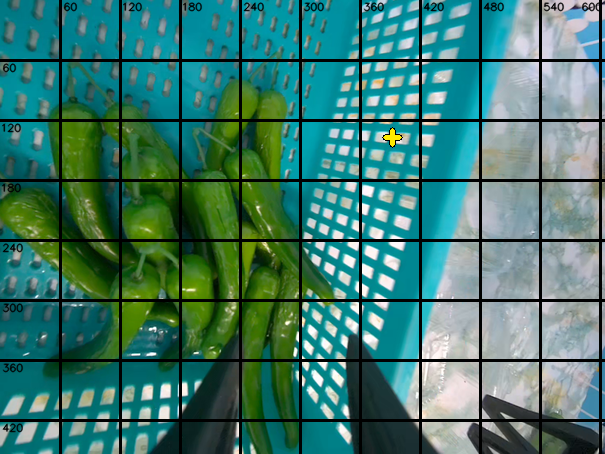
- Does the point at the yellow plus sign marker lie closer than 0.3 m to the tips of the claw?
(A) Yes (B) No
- A
